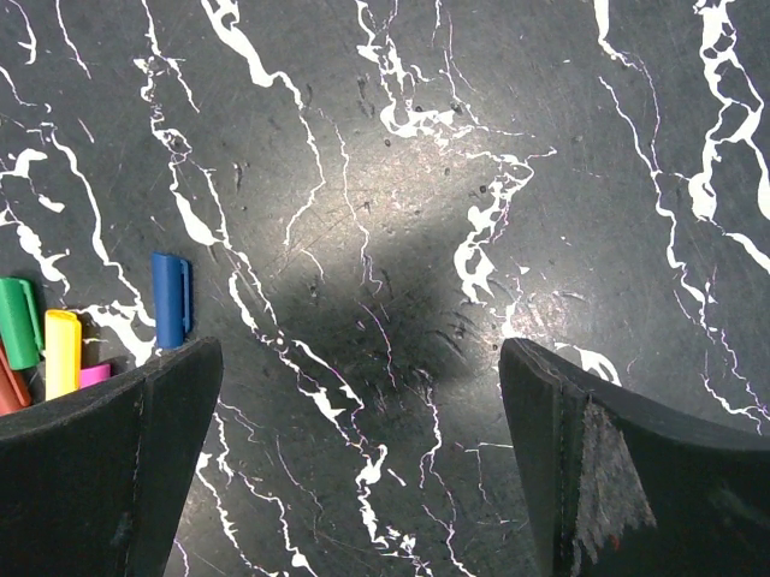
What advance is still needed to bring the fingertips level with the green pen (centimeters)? 4.1 cm.
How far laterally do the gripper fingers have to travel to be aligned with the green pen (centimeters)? Probably 15.2 cm to the left.
